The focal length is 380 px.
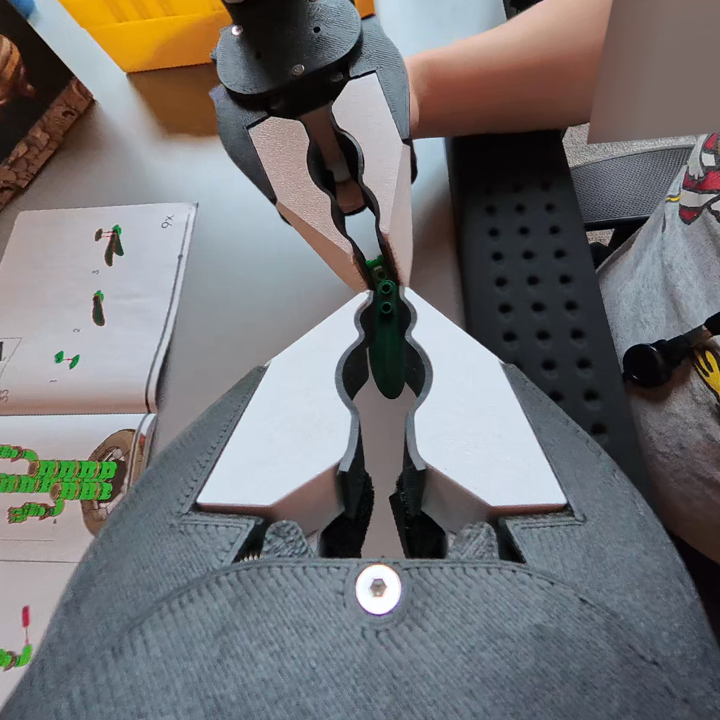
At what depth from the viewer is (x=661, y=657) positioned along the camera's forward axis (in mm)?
47

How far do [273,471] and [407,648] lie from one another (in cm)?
3.6

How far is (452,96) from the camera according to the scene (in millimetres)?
245

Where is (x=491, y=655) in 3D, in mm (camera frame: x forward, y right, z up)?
(46, 16, -34)

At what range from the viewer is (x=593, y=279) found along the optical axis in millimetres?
257

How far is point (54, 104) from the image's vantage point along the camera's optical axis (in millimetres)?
376

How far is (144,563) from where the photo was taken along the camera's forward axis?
63 mm

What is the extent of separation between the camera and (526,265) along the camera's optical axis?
0.874 ft

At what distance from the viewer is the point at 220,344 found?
0.310 metres

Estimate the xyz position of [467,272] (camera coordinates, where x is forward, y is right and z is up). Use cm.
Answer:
(27.6, 8.3, 6.9)

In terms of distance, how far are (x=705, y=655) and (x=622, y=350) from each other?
0.288 m

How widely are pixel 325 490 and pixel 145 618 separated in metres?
0.030

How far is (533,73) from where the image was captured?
23.8 centimetres

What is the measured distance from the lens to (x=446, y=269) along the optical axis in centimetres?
29.8

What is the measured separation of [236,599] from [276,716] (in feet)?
0.044

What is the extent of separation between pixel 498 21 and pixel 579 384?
39.8cm

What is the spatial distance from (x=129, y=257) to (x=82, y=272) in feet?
0.138

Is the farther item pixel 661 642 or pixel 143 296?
pixel 143 296

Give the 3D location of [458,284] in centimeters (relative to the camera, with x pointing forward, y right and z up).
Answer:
(29.4, 8.1, 6.3)
